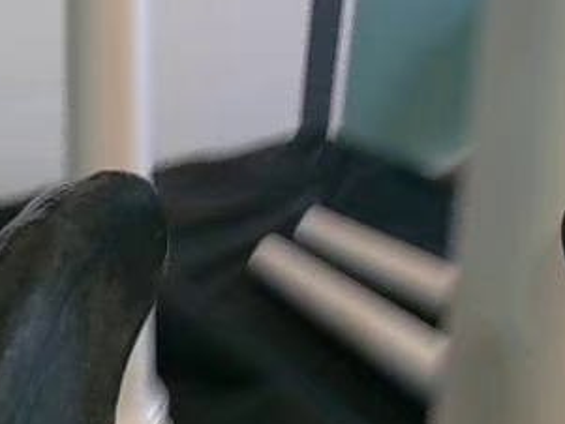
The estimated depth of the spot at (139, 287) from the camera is 4 inches.
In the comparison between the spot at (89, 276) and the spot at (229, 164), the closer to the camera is the spot at (89, 276).
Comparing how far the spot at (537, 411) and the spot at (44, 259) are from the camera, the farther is the spot at (537, 411).
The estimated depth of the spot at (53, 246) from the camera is 3 inches.
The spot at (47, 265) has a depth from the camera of 3 inches.
